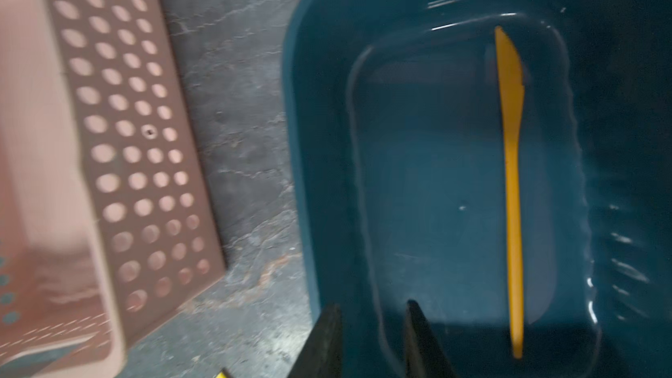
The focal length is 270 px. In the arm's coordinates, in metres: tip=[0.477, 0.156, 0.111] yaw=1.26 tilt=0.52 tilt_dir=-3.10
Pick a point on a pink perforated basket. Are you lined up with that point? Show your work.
Pink perforated basket: at (106, 246)
Spot straight below the gripper: (395, 249)
Offset right in the image ≈ -0.133 m
Offset up in the image ≈ 0.015 m
Image right, in the arm's axes = (cos(yaw), sin(yaw)) = (cos(1.26), sin(1.26)) = (0.306, 0.952)
Image up, in the arm's axes = (-sin(yaw), cos(yaw)) = (-0.952, 0.306)
Move = offset right × image right + offset up × image up = -0.133 × (0.306, 0.952) + 0.015 × (-0.952, 0.306) = (-0.055, -0.122) m
New position = tip + move = (0.477, 0.156) + (-0.055, -0.122) = (0.422, 0.034) m
Distance to move = √((-0.055)² + (-0.122)²) = 0.134 m
Lined up (within 0.02 m)? 0.134 ≥ 0.02, so no
